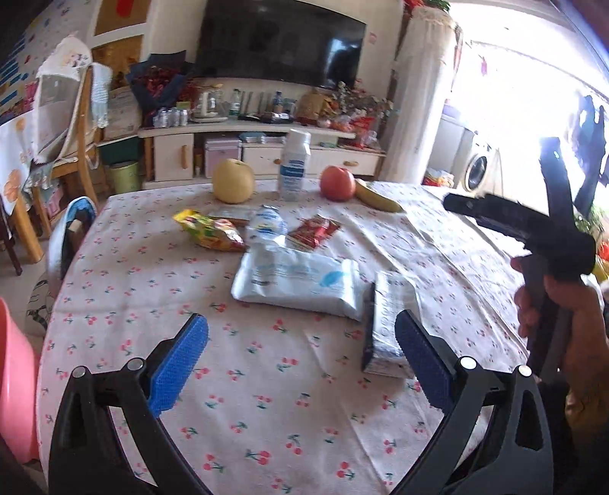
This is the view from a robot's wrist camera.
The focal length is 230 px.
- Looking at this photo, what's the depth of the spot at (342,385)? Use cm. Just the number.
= 18.0
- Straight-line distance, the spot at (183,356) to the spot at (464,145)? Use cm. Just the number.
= 268.5
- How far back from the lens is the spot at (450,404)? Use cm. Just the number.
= 5.2
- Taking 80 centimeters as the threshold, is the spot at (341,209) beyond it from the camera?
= no
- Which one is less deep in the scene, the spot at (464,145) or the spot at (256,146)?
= spot at (256,146)
